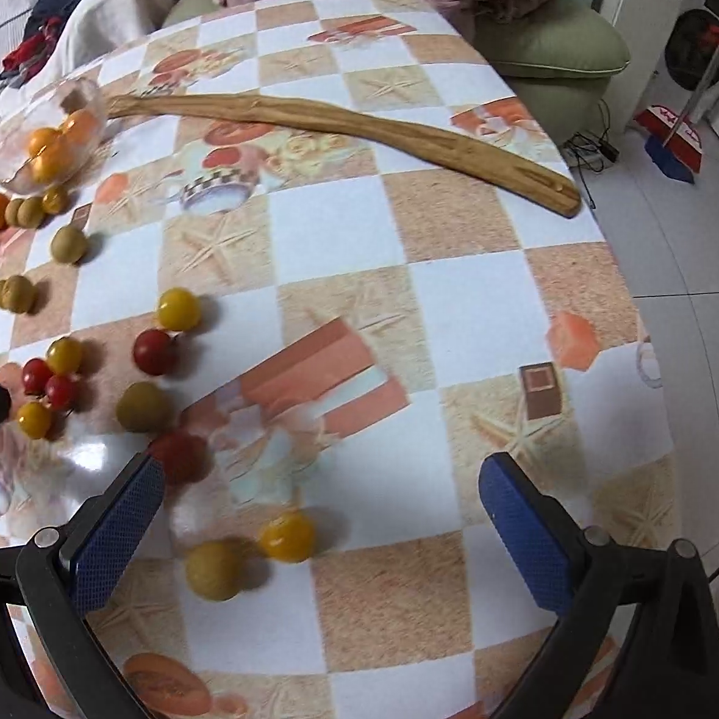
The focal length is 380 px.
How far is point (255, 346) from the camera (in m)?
0.177
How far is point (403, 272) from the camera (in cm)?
18.0
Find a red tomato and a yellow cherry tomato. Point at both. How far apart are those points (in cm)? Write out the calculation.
Red tomato: pixel (36, 372), depth ≈ 16.8 cm
Yellow cherry tomato: pixel (178, 309), depth ≈ 16.8 cm
Difference in the image plane ≈ 10.0 cm
Depth difference = 16.8 - 16.8 = 0.0 cm
Total distance = √(difference in the image plane² + depth difference²) = √(10.0² + 0.0²) = 10.0 cm
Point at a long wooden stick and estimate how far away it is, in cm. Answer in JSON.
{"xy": [456, 152], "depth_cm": 19.0}
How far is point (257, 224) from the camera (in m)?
0.199
